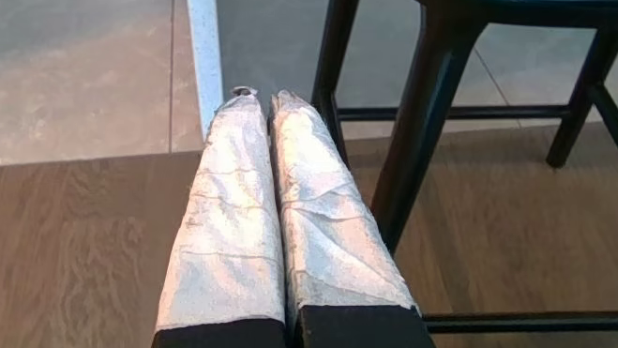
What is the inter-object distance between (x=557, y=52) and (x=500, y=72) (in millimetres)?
139

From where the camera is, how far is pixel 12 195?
94.1 cm

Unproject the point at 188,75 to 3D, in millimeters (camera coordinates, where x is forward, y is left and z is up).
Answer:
(1175, 238, 193)

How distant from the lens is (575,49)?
4.209 feet

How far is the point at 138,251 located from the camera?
2.913ft

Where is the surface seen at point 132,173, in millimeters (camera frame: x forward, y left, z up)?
(990, 296, 0)

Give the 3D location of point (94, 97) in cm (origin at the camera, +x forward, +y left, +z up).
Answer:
(111.5, 41.1, 14.6)

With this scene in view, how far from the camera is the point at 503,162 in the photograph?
3.474 ft

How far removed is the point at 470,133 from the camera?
109.9 centimetres

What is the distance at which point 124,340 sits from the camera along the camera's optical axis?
79.2 centimetres

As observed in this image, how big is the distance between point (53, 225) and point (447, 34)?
699mm

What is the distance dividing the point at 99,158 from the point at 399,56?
0.621 metres

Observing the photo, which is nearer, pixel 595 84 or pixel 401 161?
pixel 401 161

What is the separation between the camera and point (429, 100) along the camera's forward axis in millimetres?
490

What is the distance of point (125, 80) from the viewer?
115.6cm

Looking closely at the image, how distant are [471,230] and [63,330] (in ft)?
1.989

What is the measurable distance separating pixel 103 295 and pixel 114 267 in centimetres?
4.8

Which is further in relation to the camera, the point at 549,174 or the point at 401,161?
the point at 549,174

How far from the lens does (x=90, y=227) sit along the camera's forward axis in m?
0.910

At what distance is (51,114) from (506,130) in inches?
32.12
